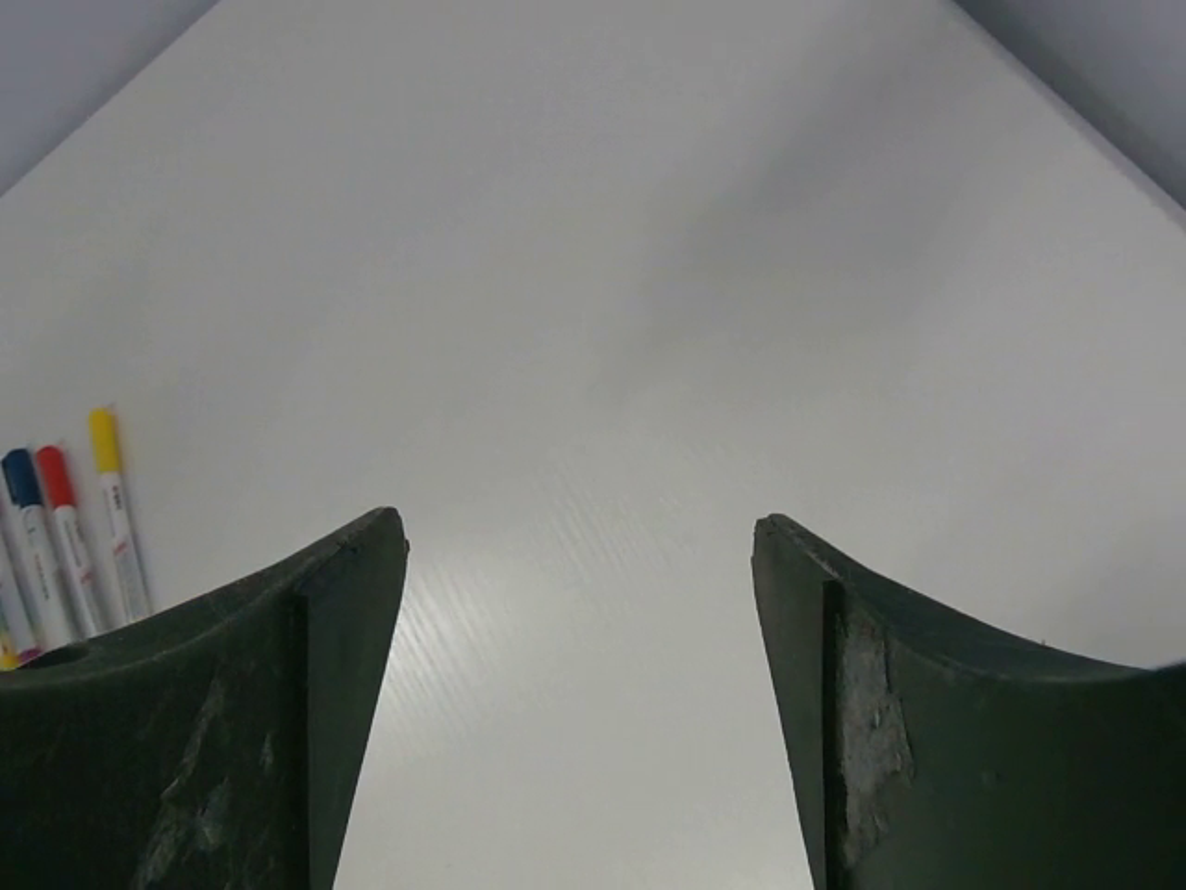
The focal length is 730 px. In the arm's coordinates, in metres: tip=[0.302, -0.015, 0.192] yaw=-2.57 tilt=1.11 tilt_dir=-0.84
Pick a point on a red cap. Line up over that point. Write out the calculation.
Red cap: pixel (50, 462)
Spot straight below the gripper: (729, 557)
Error right in the picture ≈ -0.407 m
Error up in the picture ≈ 0.059 m
Picture right, in the arm's axes = (cos(yaw), sin(yaw)) = (cos(-2.57), sin(-2.57)) = (-0.841, -0.541)
Picture up, in the arm's axes = (-sin(yaw), cos(yaw)) = (0.541, -0.841)
Move = error right × picture right + error up × picture up = -0.407 × (-0.841, -0.541) + 0.059 × (0.541, -0.841) = (0.374, 0.171) m
Goal = tip + move = (0.302, -0.015) + (0.374, 0.171) = (0.676, 0.156) m
Distance to move = √(0.374² + 0.171²) = 0.411 m
Lined up before moving (within 0.02 m)? 0.411 ≥ 0.02, so no
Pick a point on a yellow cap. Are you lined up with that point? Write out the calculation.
Yellow cap: pixel (104, 440)
Spot straight below the gripper: (729, 557)
Error right in the picture ≈ -0.369 m
Error up in the picture ≈ 0.072 m
Picture right, in the arm's axes = (cos(yaw), sin(yaw)) = (cos(-2.57), sin(-2.57)) = (-0.841, -0.541)
Picture up, in the arm's axes = (-sin(yaw), cos(yaw)) = (0.541, -0.841)
Move = error right × picture right + error up × picture up = -0.369 × (-0.841, -0.541) + 0.072 × (0.541, -0.841) = (0.349, 0.139) m
Goal = tip + move = (0.302, -0.015) + (0.349, 0.139) = (0.651, 0.124) m
Distance to move = √(0.349² + 0.139²) = 0.376 m
Lined up (within 0.02 m)? 0.376 ≥ 0.02, so no
